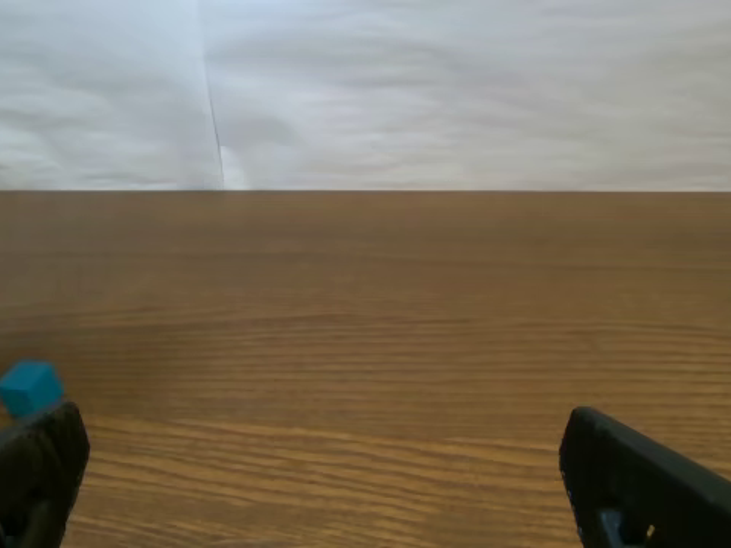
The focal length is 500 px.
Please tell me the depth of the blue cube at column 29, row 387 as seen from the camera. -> I'd estimate 12.3 in.
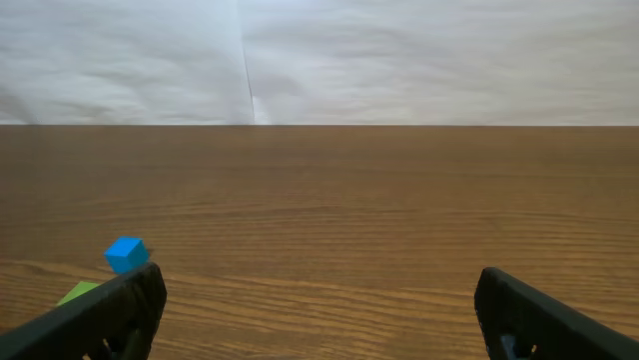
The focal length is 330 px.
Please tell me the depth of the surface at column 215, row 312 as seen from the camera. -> I'd estimate 11.6 in.
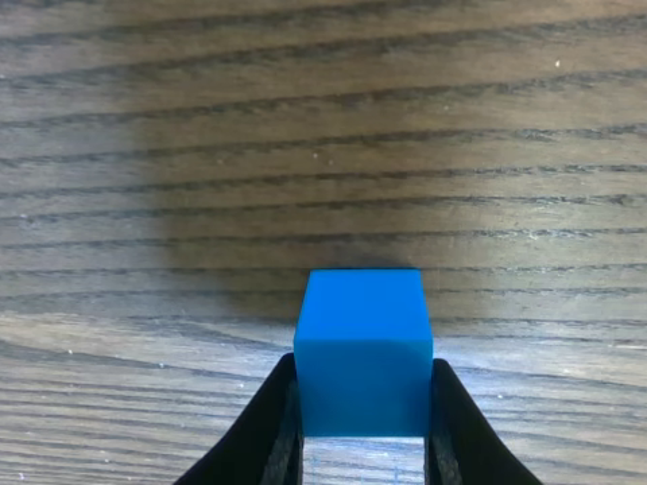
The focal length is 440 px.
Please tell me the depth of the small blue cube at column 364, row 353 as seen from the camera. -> I'd estimate 3.2 in.
